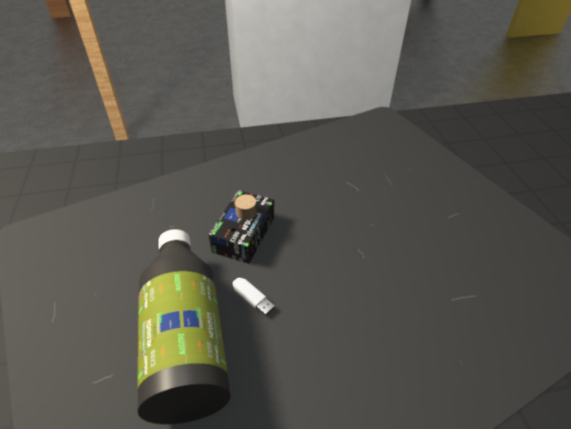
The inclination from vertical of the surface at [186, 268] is 67 degrees.
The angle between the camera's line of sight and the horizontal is 45 degrees.
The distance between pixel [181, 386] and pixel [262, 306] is 0.125 meters.
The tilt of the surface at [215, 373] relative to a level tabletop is 51 degrees.
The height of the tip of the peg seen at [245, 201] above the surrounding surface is 0.016 meters.
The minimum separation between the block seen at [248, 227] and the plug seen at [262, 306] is 0.024 meters.
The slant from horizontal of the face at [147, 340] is 41 degrees.
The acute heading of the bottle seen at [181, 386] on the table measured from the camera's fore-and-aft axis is 14 degrees.
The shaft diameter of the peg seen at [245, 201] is 0.022 meters.
